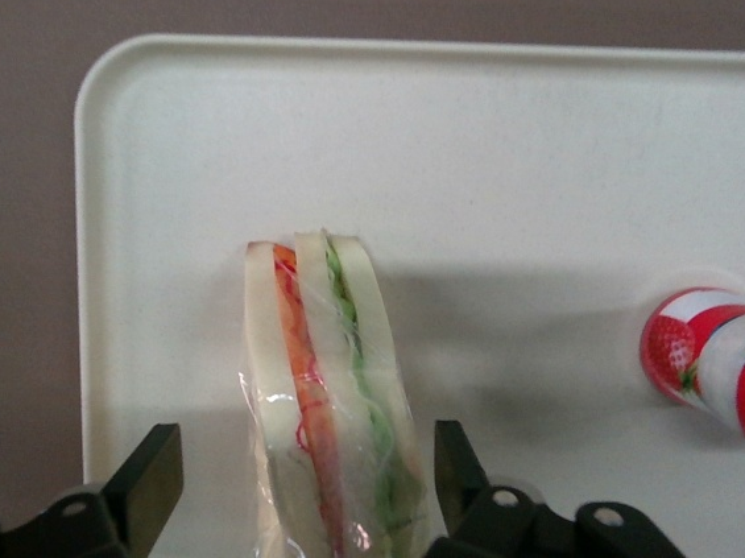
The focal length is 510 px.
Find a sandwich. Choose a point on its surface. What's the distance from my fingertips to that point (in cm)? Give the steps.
Where the fingertips would meet: pixel (303, 413), depth ≈ 16.3 cm
Sandwich: pixel (344, 491), depth ≈ 13.7 cm
Forward = object depth − fingertip depth = 13.7 − 16.3 = -2.6 cm
Right of the fingertips ≈ 1.3 cm
Down from the fingertips ≈ 1.3 cm
Total distance = √(forward² + right² + down²) = √((-2.6)² + 1.3² + 1.3²) = 3.2 cm
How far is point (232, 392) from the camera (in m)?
0.22
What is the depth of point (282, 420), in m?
0.14
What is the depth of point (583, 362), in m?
0.22
